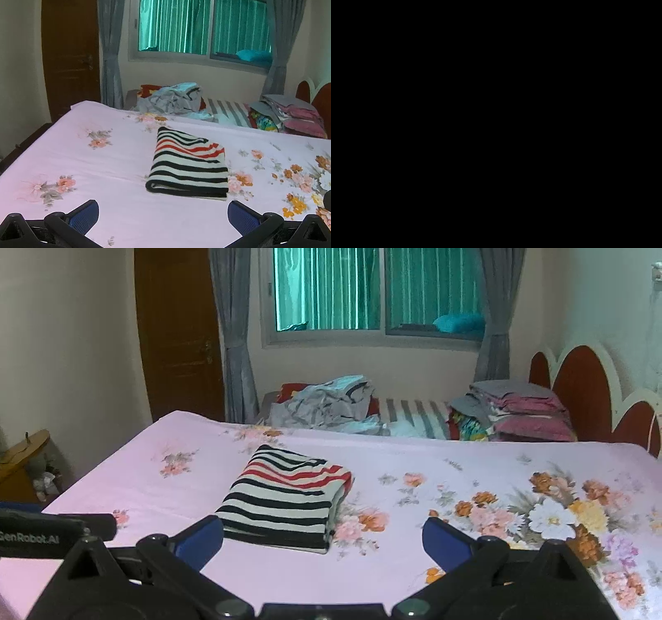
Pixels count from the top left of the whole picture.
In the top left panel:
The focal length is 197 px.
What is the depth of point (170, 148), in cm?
58.7
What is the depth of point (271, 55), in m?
1.78
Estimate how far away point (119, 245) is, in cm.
36.0
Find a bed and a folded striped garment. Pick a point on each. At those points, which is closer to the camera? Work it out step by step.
Bed: pixel (85, 157), depth ~ 59.2 cm
Folded striped garment: pixel (188, 169), depth ~ 53.1 cm
Comparison: 53.1 < 59.2
Closer to the camera: folded striped garment
